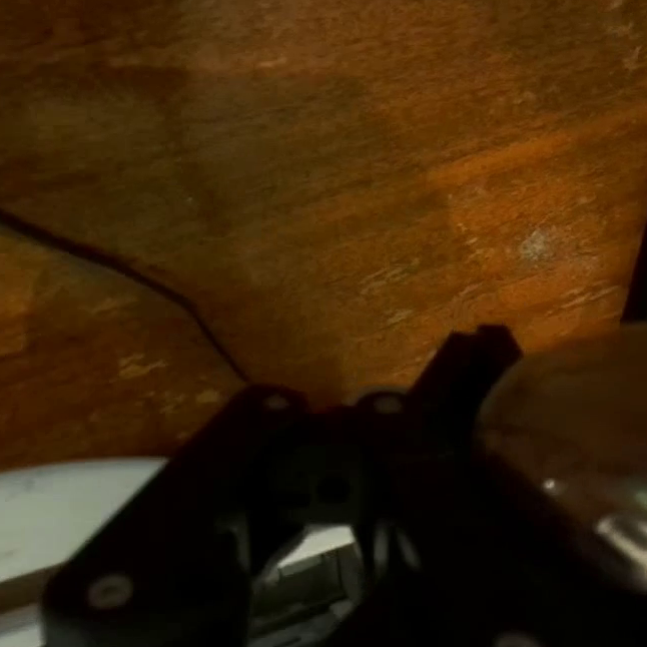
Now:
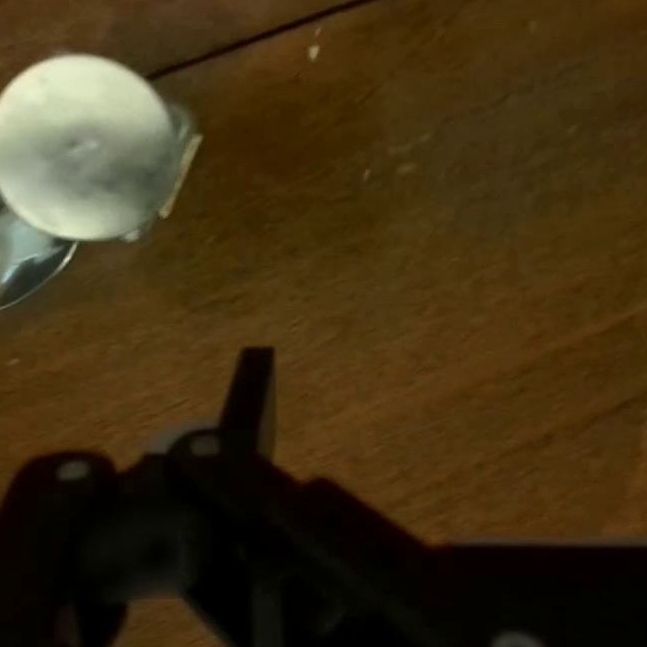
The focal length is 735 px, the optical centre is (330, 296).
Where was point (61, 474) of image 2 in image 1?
on the gripper
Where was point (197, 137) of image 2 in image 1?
out of view
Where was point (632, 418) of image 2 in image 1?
out of view
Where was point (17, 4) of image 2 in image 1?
out of view
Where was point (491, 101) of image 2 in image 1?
out of view
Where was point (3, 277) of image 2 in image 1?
out of view
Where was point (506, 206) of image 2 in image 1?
out of view
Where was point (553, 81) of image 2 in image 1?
out of view
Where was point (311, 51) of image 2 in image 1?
out of view
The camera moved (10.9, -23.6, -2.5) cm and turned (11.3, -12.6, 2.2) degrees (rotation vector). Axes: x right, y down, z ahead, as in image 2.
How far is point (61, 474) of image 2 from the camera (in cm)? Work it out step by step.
Same point in image 1: it moves with the camera, so can't triangulate
Depth ≈ 10.4 cm
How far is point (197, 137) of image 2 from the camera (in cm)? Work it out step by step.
Same point in image 1: out of view, so can't triangulate
Depth ≈ 27.7 cm
